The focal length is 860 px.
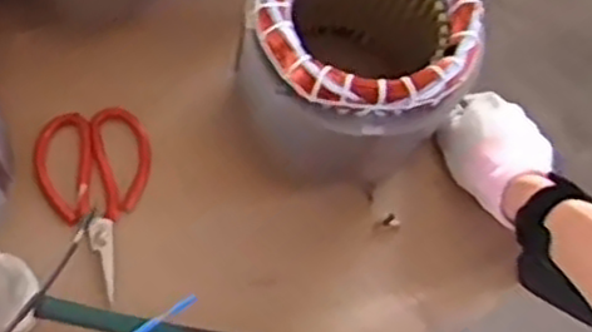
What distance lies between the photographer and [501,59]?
5.555ft

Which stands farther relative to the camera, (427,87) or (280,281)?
(280,281)

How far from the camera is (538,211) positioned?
57.9 cm

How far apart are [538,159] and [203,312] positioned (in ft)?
0.905

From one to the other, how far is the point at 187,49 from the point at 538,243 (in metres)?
0.318

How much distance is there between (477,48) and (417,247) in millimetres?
174

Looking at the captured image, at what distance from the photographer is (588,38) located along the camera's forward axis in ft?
5.527

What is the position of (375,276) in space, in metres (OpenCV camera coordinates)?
(0.055, 0.078, 0.634)

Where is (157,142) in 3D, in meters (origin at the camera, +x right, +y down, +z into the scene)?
(-0.119, -0.020, 0.727)

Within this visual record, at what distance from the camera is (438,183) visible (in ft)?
2.233

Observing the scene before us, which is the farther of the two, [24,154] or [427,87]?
[24,154]

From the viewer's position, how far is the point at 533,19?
170.5 cm

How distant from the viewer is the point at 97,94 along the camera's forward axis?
2.306 feet

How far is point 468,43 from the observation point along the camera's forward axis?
21.63 inches

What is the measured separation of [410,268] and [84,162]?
0.254m

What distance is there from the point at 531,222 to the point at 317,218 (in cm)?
14.9

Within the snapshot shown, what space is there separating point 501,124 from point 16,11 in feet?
1.265

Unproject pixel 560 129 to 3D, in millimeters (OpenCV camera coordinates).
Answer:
(476, -70, 1647)

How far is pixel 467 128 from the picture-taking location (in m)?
0.673

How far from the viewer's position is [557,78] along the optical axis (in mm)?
1671
